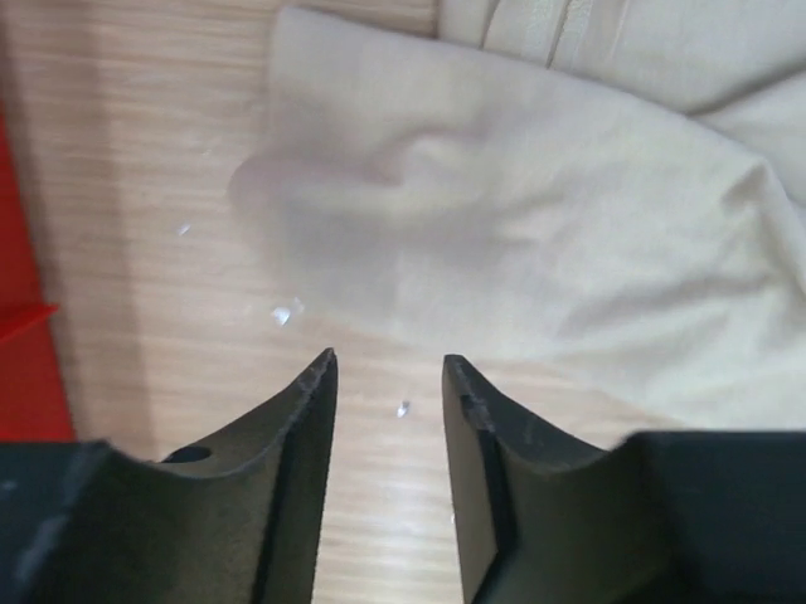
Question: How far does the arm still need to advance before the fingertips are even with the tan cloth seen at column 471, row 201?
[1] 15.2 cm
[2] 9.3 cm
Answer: [2]

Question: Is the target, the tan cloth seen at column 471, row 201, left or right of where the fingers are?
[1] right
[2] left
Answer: [1]

